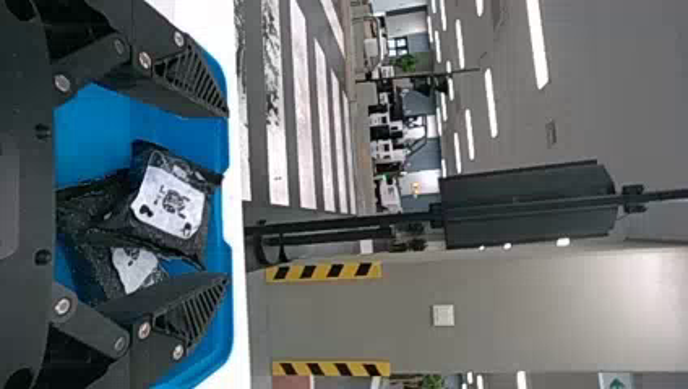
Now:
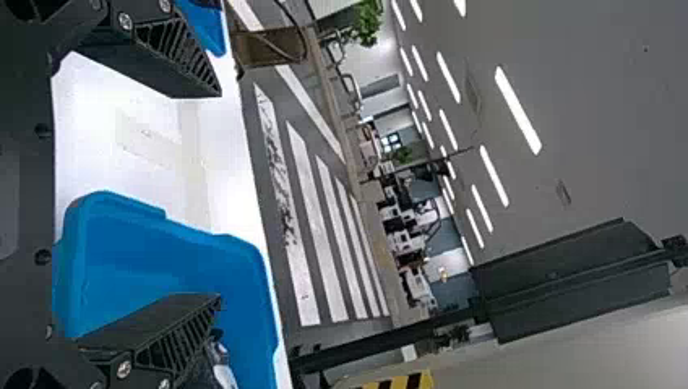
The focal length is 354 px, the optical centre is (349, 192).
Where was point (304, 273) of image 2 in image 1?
[281, 155]
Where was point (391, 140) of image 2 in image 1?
[398, 44]
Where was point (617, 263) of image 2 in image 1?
[575, 198]
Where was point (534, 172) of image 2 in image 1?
[532, 107]
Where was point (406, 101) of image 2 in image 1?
[424, 3]
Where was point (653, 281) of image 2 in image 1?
[599, 220]
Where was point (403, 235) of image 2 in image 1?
[386, 145]
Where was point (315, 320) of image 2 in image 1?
[284, 201]
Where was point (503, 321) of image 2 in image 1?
[456, 230]
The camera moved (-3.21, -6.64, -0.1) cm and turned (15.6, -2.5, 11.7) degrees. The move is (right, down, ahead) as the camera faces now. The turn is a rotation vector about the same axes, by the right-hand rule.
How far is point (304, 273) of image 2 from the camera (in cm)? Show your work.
Match in image 1: (281, 155)
Lens distortion: small
With the camera's turn undone = (281, 155) rotated by (-15.6, 2.5, -11.7) degrees = (300, 265)
Shift in y = 265 − 273 = -8 px, too small to triangulate
Depth by eye ≈ 291.2 cm
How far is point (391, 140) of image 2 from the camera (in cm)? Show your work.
Match in image 1: (398, 44)
Lens distortion: small
With the camera's turn undone = (398, 44) rotated by (-15.6, 2.5, -11.7) degrees = (390, 139)
Shift in x = 390 − 391 = -1 px, too small to triangulate
Depth by eye ≈ 796.8 cm
